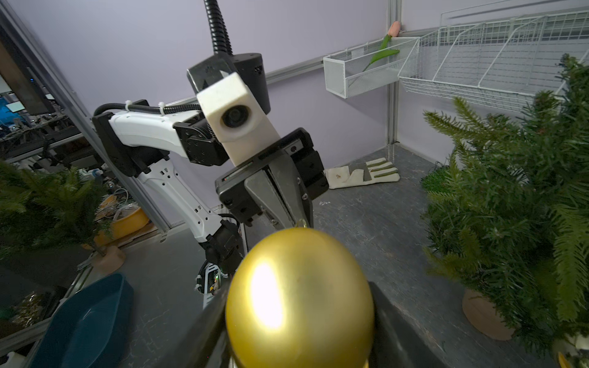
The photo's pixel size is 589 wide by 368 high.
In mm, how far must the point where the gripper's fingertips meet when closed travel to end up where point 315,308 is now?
34

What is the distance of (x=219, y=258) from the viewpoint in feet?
1.670

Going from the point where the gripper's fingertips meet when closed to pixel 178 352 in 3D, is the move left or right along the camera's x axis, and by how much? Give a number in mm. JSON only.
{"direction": "left", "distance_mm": 36}

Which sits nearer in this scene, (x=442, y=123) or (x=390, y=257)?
(x=442, y=123)

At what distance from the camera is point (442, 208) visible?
0.270 meters

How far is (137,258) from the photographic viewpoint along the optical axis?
71.3cm

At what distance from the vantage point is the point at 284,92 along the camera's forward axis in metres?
0.715

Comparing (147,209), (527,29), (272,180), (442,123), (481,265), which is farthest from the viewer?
(147,209)

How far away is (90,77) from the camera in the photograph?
1.800ft

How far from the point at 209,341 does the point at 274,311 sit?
2.3 cm

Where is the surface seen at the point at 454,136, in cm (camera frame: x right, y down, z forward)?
(18.9, -4.7, 24.7)

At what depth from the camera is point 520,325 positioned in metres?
0.214

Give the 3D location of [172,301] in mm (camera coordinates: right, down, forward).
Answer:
(-332, 306, 552)

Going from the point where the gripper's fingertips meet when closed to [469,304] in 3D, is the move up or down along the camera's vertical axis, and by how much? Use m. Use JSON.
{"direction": "down", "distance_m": 0.165}

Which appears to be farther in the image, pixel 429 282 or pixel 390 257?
pixel 390 257

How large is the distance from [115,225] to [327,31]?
37.84 inches

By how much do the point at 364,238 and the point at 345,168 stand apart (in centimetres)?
33.5

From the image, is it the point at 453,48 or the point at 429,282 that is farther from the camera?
the point at 453,48

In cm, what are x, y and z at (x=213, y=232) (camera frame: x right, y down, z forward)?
(-20.0, 12.0, 49.6)

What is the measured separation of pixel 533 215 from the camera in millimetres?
240

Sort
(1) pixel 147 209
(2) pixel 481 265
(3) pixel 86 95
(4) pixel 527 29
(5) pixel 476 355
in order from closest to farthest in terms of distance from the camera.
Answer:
(2) pixel 481 265, (5) pixel 476 355, (4) pixel 527 29, (3) pixel 86 95, (1) pixel 147 209

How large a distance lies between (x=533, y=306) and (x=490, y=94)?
0.362 m

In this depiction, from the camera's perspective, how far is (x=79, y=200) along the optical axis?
0.585 m

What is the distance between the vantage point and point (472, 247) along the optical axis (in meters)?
0.252

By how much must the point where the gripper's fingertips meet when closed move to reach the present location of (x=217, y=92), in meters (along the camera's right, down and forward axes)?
(-0.044, -0.095, 0.020)

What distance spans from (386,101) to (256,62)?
80.5 cm

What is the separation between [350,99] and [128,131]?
709mm
